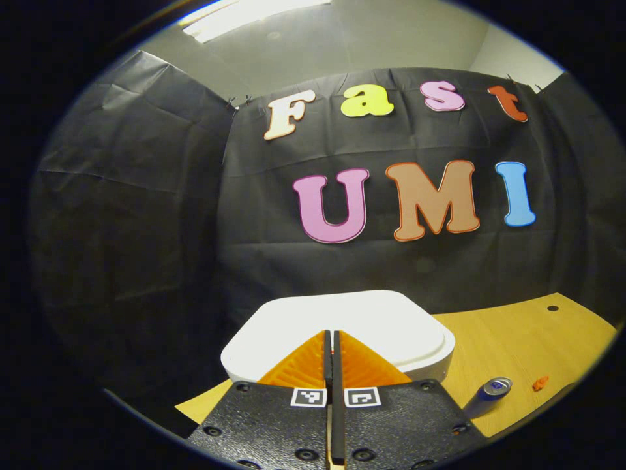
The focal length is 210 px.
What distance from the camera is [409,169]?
24.16 inches

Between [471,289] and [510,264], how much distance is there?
20.4 centimetres

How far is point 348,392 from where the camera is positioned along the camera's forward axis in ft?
0.207

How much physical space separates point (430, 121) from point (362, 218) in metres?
0.526

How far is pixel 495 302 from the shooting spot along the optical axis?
0.542m

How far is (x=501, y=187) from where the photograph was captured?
19.40 inches

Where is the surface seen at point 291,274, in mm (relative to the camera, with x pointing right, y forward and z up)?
(-89, 827, -183)

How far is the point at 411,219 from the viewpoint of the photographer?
25.07 inches

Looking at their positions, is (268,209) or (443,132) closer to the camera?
(443,132)

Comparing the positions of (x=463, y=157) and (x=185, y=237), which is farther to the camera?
(x=185, y=237)

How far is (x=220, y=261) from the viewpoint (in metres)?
0.917

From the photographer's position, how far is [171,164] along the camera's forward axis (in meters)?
0.605

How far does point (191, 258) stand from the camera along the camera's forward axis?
71.2 cm

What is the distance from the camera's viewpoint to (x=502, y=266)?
523mm

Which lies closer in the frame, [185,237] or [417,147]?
[417,147]

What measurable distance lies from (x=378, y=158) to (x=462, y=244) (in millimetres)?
460

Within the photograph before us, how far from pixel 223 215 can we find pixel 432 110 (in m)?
1.065

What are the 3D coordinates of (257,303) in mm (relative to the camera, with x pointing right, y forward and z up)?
(-272, 910, -369)

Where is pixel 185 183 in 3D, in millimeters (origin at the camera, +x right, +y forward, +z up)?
(-517, 692, 234)

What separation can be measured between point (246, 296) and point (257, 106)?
116.1 cm

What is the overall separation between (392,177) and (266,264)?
63.8 centimetres

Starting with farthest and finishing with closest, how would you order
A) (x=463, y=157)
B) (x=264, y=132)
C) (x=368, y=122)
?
1. (x=264, y=132)
2. (x=368, y=122)
3. (x=463, y=157)

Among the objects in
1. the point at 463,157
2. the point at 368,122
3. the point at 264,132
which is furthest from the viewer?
the point at 264,132
